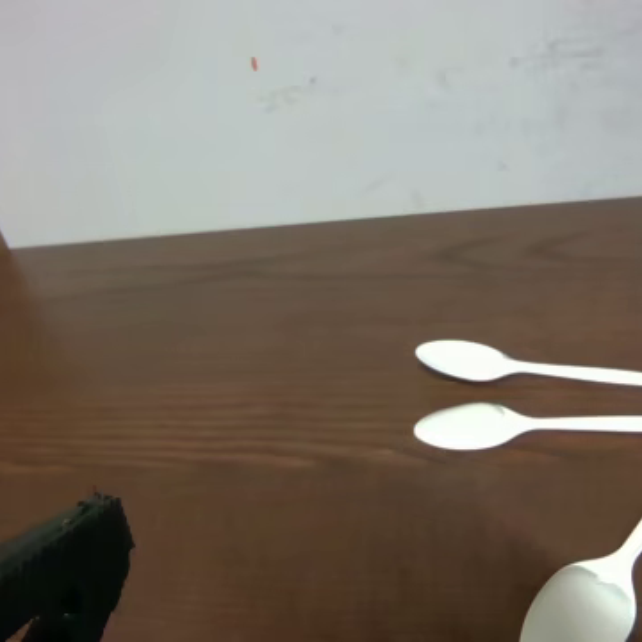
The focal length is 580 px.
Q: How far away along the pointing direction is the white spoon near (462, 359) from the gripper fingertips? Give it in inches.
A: 10.4 in.
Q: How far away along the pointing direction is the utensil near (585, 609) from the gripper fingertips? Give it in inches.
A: 3.7 in.
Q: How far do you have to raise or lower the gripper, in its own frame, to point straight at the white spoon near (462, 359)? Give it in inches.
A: Down: 4.7 in.
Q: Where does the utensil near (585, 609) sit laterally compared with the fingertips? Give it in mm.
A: Right: 81 mm.
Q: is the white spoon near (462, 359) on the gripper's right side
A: Yes.
